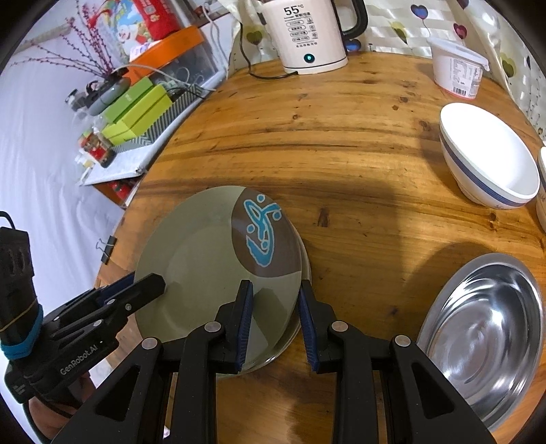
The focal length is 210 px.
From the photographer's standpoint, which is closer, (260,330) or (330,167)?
(260,330)

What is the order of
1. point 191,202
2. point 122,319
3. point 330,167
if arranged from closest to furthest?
point 122,319, point 191,202, point 330,167

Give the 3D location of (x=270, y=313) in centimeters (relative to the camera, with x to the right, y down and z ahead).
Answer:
(-0.1, 4.7, 11.6)

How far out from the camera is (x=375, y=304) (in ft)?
0.426

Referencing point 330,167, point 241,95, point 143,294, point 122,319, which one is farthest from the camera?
point 241,95

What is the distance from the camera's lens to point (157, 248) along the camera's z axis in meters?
0.168

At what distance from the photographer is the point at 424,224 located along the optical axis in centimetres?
14.0

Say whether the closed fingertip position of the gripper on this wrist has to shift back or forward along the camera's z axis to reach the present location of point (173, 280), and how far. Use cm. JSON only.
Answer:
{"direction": "forward", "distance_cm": 2.6}

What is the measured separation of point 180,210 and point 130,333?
16.9cm

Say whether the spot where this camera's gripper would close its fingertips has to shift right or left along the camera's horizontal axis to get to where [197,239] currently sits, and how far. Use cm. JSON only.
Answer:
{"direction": "left", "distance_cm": 6.2}

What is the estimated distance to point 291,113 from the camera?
0.265m

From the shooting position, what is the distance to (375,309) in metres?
0.128

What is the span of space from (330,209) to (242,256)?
0.087 meters

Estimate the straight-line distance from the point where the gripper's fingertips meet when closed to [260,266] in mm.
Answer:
18

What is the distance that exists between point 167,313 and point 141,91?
546mm

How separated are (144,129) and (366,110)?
0.498 meters

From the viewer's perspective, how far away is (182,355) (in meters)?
0.059

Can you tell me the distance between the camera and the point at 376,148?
0.623ft

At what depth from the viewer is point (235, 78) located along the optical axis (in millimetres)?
446

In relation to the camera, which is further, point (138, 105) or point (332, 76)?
point (138, 105)

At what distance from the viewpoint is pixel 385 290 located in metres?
0.132

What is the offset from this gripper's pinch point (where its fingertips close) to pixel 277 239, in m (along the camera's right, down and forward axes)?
(0.002, -0.032, 0.003)

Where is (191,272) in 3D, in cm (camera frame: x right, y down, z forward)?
(-6.3, 3.1, 15.3)

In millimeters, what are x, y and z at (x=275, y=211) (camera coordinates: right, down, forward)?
(2, -14, 139)

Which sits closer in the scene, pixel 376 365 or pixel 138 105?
pixel 376 365

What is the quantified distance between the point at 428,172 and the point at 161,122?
1.761 feet

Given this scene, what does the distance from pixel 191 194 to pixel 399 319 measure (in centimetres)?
25.9
